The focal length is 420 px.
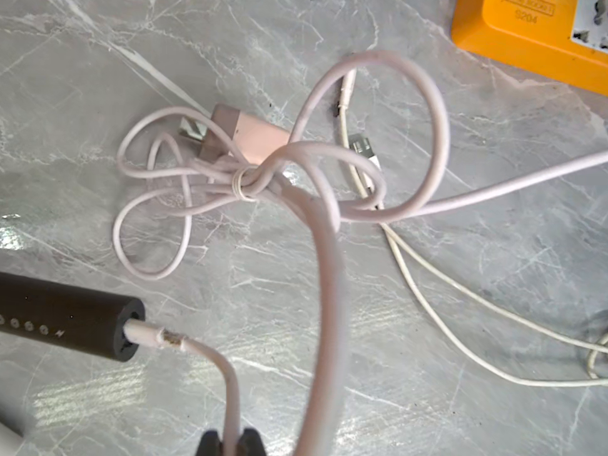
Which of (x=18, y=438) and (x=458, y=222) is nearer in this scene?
(x=18, y=438)

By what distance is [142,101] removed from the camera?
0.803 feet

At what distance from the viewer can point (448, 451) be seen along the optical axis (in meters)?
0.309

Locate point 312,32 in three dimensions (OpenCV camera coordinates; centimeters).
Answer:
(0.3, -12.0, 27.7)

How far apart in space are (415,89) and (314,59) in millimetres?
72

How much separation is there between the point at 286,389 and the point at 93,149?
0.610 ft

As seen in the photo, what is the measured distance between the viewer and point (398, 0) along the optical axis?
0.966 ft

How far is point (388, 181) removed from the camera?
293 millimetres

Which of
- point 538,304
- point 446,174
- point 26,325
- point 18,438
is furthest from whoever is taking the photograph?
point 538,304

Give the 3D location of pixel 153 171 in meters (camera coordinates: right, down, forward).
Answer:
(-0.093, -0.032, 0.246)

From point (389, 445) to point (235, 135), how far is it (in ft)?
0.703

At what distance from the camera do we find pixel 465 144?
310 millimetres

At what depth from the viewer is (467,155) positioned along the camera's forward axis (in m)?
0.310

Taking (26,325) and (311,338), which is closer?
(26,325)

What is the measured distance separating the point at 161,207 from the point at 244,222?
52 mm

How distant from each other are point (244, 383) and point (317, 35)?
21.5cm

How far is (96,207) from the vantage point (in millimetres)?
238

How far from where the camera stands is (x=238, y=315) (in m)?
0.264

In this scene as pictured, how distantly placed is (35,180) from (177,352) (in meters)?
0.130

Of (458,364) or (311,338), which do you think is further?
(458,364)

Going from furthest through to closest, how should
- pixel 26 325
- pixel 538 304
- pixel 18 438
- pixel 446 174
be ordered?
pixel 538 304
pixel 446 174
pixel 18 438
pixel 26 325

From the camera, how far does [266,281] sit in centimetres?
26.9

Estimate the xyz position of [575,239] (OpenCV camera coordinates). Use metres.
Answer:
(0.187, 0.007, 0.336)
